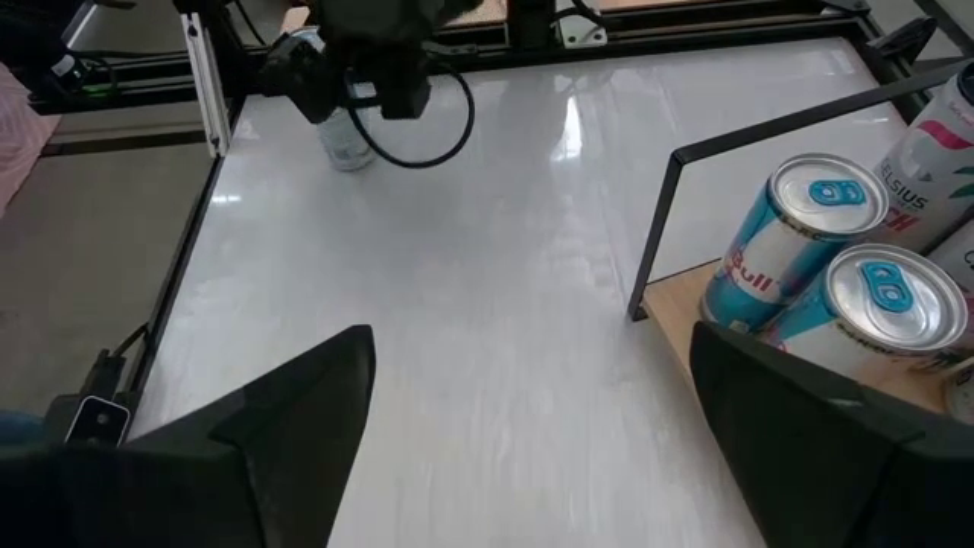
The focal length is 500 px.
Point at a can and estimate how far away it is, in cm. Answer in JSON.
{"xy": [824, 203], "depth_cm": 23.6}
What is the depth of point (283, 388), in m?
0.074
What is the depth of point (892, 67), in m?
0.506
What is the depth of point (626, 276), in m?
0.426
